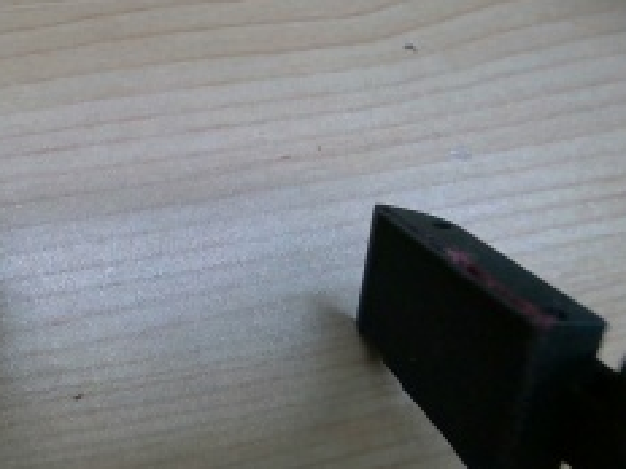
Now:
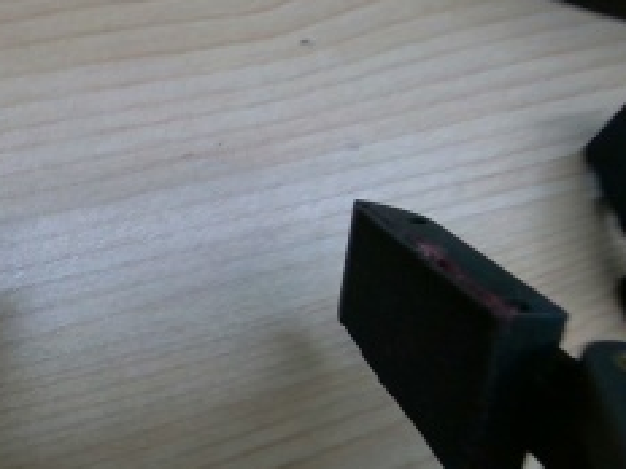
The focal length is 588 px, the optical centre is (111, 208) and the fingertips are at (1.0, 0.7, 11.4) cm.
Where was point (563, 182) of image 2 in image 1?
out of view
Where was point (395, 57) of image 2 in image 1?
[509, 65]
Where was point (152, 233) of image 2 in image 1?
[248, 235]
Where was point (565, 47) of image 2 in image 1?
out of view
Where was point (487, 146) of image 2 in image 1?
[617, 163]
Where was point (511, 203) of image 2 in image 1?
out of view
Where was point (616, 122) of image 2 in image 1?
out of view
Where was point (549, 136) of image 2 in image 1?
out of view
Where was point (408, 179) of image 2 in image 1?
[527, 193]
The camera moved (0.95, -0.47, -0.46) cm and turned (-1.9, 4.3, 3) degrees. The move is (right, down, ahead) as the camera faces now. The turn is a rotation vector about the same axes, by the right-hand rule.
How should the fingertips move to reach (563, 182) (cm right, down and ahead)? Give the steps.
In image 1: out of view, so can't triangulate
Depth ≈ 13.0 cm
Right of the camera = (x - centre x) * depth / focal length = (563 - 111) * 13.0 / 588 = 10.0 cm
Down from the camera = (y - centre y) * depth / focal length = (182 - 208) * 13.0 / 588 = -0.6 cm
Offset = (right, down, depth) - fingertips = (10.0, -0.6, 13.0) - (1.0, 0.7, 11.4) = (9.0, -1.3, 1.6) cm
Between the fingers? no
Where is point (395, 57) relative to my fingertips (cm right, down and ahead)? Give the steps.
In image 1: (509, 65)
Lens distortion: small
With the camera's turn undone = (509, 65) rotated by (1.9, -4.3, -3) degrees = (443, 32)
Parallax in x = 443 - 395 = 48 px
Pixels from centre = 443 - 111 = 332 px
Depth = (focal length * move right - pixels from centre * move ahead) / parallax = (588 * 0.95 - 332 * (-0.46)) / 48 = (558.6 - (-152.72)) / 48 = 711.32 / 48 = 14.8 cm
Right of the camera = (x - centre x) * depth / focal length = (395 - 111) * 14.8 / 588 = 7.1 cm
Down from the camera = (y - centre y) * depth / focal length = (57 - 208) * 14.8 / 588 = -3.8 cm
Offset = (right, down, depth) - fingertips = (7.1, -3.8, 14.8) - (1.0, 0.7, 11.4) = (6.1, -4.5, 3.4) cm
Between the fingers? no
